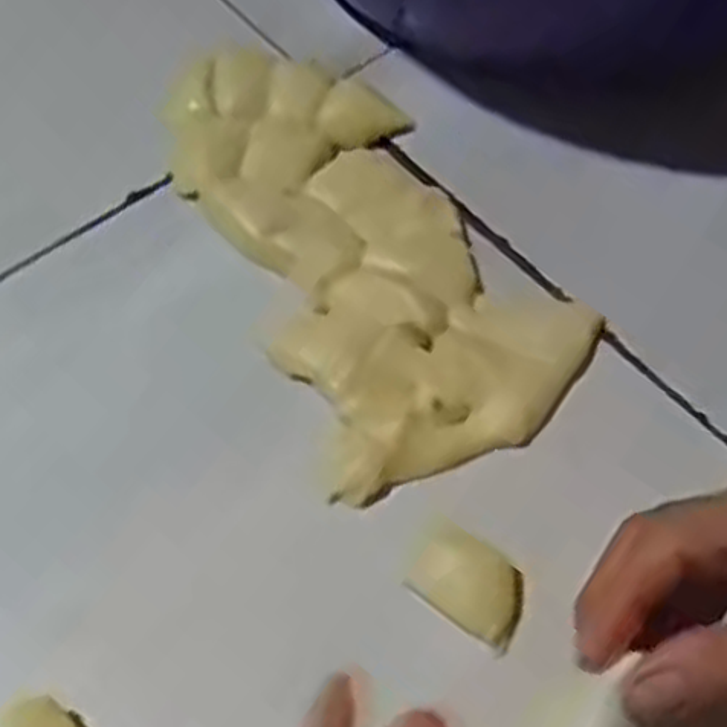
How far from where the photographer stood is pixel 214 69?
0.542 m

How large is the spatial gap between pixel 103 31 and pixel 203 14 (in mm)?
82

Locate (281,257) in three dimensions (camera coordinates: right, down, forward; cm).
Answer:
(-3.8, -4.9, 49.4)

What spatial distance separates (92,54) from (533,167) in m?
0.328

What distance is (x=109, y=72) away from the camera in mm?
720

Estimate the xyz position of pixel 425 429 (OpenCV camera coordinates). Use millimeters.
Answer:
(26, 28, 443)

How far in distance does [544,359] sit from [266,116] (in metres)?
0.197

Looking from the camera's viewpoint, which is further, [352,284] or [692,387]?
[692,387]

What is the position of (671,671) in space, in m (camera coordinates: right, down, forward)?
(0.089, 0.089, 0.304)

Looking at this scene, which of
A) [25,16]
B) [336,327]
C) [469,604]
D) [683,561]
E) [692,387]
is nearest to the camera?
[683,561]

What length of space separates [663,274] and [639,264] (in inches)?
0.55

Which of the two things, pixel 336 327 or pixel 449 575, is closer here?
pixel 449 575

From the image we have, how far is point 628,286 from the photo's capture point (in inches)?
23.36

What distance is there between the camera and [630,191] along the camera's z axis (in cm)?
55.4

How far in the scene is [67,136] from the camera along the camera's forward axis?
2.436 feet

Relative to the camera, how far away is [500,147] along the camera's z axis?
574 millimetres

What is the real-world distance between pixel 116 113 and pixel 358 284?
1.085ft

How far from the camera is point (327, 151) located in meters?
0.533

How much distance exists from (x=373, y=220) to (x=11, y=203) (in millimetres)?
367

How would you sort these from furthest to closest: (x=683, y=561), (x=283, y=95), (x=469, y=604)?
(x=283, y=95) > (x=469, y=604) > (x=683, y=561)

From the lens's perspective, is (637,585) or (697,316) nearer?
(637,585)

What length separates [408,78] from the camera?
571 millimetres

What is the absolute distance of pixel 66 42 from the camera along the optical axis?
721mm
